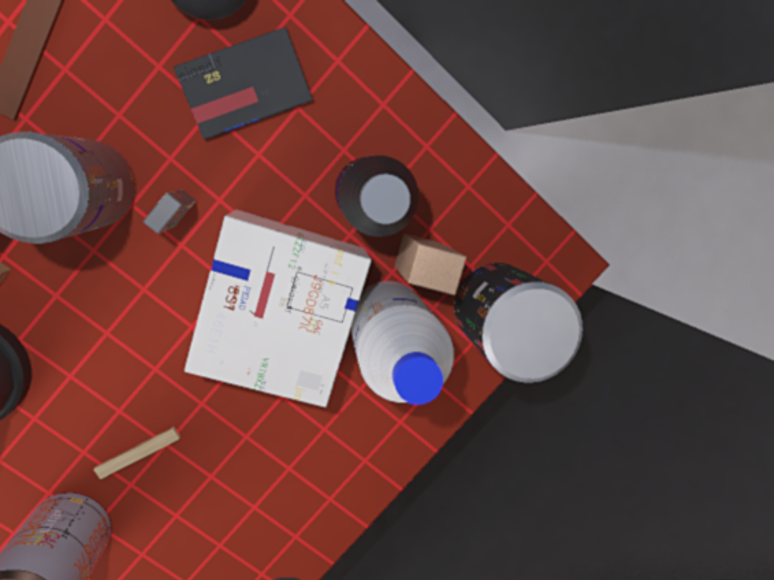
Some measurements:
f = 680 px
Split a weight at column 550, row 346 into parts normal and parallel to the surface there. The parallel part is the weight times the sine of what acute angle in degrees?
0
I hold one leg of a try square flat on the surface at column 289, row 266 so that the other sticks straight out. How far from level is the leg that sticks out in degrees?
90
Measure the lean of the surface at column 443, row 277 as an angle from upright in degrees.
90
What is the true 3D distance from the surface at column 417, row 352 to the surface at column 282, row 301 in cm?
12.5
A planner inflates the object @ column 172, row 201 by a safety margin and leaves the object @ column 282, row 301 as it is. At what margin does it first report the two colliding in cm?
3.1
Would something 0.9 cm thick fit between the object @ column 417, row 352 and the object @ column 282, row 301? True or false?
false
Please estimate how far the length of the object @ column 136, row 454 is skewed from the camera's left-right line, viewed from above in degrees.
26
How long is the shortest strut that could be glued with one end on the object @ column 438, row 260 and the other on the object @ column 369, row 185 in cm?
1.8
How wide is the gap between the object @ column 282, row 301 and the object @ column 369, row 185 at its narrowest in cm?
1.8
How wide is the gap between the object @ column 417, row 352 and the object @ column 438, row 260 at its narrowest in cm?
1.2
